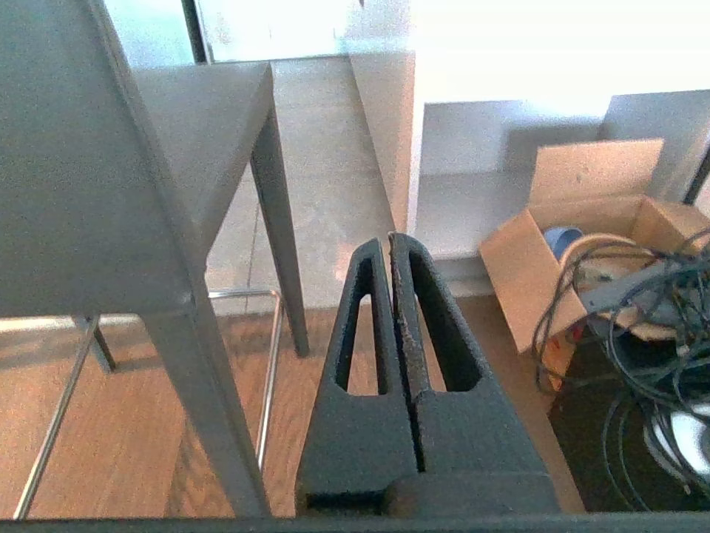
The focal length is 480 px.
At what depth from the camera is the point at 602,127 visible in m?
1.182

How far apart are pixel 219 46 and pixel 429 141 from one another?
161.5 cm

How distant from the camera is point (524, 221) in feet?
2.933

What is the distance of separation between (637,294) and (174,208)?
0.601m

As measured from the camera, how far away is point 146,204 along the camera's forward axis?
10.10 inches

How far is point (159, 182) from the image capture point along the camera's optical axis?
0.831ft

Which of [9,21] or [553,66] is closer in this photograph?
[9,21]

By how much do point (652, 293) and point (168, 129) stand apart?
25.11 inches

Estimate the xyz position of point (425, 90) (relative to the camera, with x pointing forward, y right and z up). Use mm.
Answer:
(761, 116, 284)

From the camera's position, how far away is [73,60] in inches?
8.16

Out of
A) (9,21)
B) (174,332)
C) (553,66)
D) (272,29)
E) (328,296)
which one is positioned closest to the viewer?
(9,21)

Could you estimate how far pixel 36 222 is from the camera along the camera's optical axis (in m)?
0.253

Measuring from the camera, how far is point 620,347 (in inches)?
24.10

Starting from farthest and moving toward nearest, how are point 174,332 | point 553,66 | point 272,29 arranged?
point 272,29, point 553,66, point 174,332

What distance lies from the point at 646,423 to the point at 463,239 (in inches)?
21.42

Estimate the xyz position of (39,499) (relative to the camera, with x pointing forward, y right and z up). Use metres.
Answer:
(0.758, -0.511, -0.378)

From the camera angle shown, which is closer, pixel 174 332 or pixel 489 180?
pixel 174 332

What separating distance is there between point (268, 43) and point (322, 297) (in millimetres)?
1760

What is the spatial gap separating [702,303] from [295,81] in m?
1.986

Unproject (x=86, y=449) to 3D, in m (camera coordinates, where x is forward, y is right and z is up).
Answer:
(0.823, -0.469, -0.321)

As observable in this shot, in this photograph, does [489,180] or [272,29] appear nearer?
[489,180]

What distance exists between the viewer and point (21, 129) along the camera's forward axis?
22.0 cm

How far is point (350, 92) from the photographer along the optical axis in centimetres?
204.2
